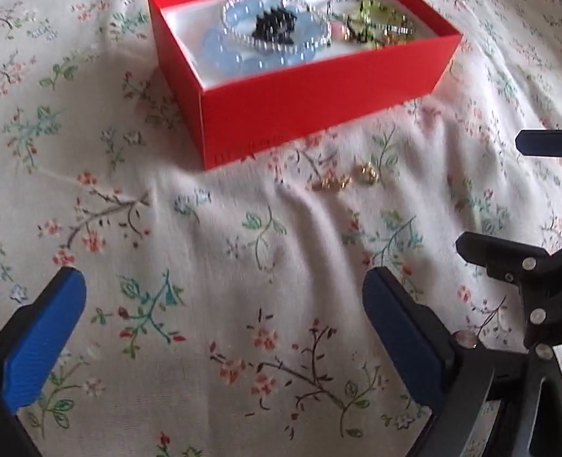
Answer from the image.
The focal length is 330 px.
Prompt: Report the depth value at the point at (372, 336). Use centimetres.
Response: 14.7

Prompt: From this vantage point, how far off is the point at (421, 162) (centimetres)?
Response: 19.0

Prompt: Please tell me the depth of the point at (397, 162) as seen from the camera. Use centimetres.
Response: 18.7

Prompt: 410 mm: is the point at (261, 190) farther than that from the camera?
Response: No.

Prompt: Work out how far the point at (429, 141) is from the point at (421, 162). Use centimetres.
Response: 1.9

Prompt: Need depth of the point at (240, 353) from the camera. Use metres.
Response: 0.135

